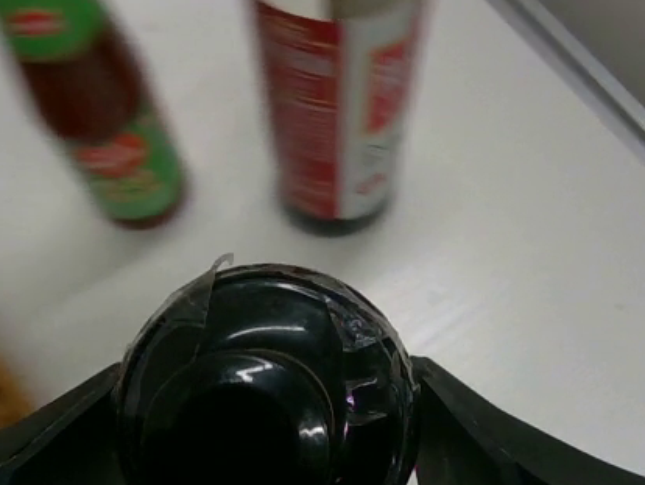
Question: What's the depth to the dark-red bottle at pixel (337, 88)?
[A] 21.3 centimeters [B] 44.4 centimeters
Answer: [A] 21.3 centimeters

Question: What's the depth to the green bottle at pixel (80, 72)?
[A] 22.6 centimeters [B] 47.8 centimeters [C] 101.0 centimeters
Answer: [A] 22.6 centimeters

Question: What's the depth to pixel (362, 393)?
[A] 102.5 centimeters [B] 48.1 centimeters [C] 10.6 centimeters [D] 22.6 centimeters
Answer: [C] 10.6 centimeters

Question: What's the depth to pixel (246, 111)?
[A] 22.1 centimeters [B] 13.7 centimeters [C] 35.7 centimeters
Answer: [C] 35.7 centimeters

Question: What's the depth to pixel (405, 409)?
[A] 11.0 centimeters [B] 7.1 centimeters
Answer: [A] 11.0 centimeters

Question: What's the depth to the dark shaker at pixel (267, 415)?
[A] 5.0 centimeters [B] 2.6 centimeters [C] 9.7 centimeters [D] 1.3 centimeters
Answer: [C] 9.7 centimeters

